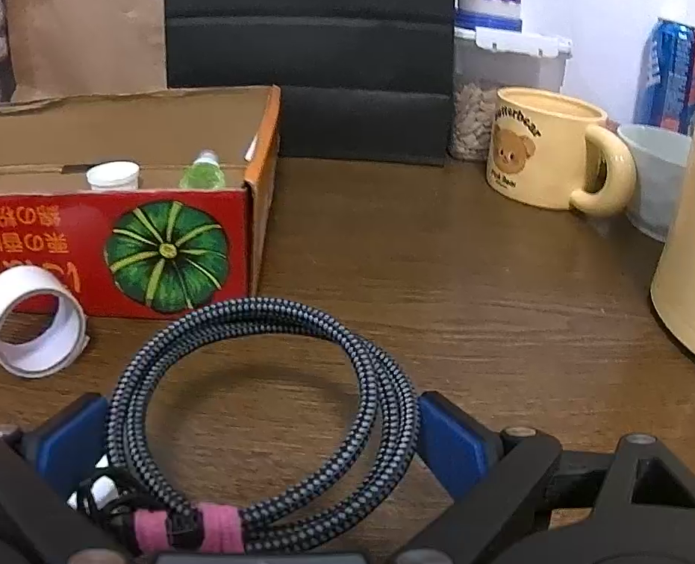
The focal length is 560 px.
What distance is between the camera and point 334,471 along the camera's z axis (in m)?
0.123

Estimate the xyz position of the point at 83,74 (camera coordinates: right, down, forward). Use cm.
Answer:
(-25.9, -21.0, 48.4)

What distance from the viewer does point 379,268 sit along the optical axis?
31.5 centimetres

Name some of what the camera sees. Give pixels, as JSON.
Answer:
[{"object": "coiled braided cable", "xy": [261, 403]}]

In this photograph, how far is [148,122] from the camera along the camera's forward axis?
417 mm

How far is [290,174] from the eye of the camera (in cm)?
43.7

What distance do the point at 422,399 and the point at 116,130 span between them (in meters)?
0.385

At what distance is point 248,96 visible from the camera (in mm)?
413

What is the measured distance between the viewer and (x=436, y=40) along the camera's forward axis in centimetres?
42.5

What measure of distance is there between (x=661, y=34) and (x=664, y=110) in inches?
3.17

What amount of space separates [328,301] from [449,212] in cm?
14.8

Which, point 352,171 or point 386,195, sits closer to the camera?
point 386,195

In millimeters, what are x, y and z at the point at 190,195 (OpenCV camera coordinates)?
(-64, -36, 221)

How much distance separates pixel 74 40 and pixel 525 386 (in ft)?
1.669

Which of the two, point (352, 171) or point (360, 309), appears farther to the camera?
point (352, 171)

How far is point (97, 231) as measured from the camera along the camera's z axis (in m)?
0.227

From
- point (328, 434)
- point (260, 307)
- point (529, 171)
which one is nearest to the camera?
point (260, 307)

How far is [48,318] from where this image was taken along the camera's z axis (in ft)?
0.821
